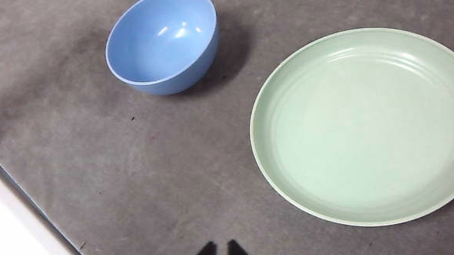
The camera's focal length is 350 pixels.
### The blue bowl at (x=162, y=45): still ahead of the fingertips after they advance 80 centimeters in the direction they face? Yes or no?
No.

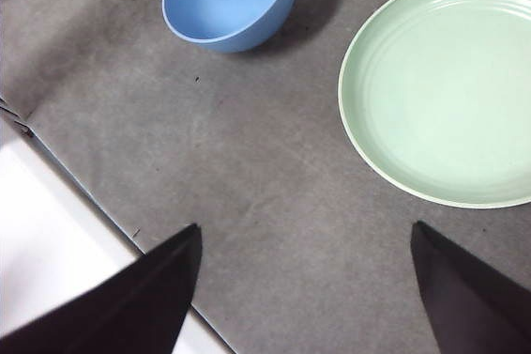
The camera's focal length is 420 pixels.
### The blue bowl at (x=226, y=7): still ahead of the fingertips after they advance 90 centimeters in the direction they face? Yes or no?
No.

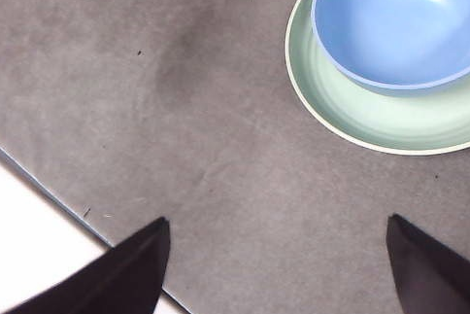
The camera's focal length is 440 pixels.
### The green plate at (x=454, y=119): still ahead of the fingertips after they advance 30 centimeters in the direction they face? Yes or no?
No.

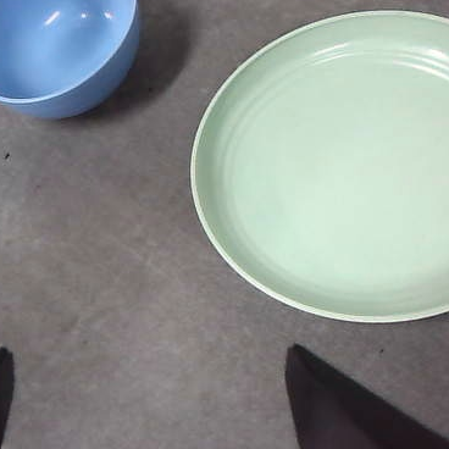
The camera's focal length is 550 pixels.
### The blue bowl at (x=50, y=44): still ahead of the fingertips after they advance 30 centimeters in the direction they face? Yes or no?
Yes.

